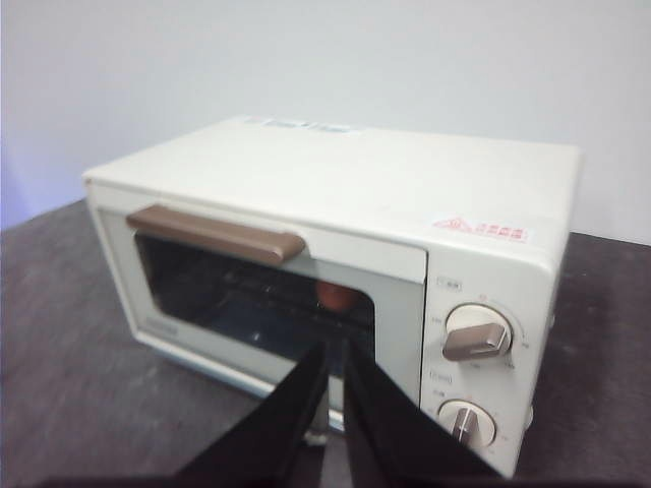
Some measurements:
How far from the camera would you say pixel x=330, y=53 is?
27.1 inches.

Straight-line distance, pixel x=330, y=53 to pixel x=132, y=145?
18.8 inches.

Check whether pixel x=550, y=419 lies at a greater depth than pixel x=119, y=55. Write 1 for yes and 0 for no.
0

Answer this for the image: pixel x=132, y=145 closer to the camera than pixel x=597, y=388? Write 1 for yes and 0 for no.
0

Pixel x=235, y=403 is how far from the camera?
16.2 inches.

Estimate how far from the lens pixel x=286, y=212 is.
11.5 inches.

Please compute the straight-line distance between pixel x=286, y=212 and pixel x=119, y=55.
28.7 inches.

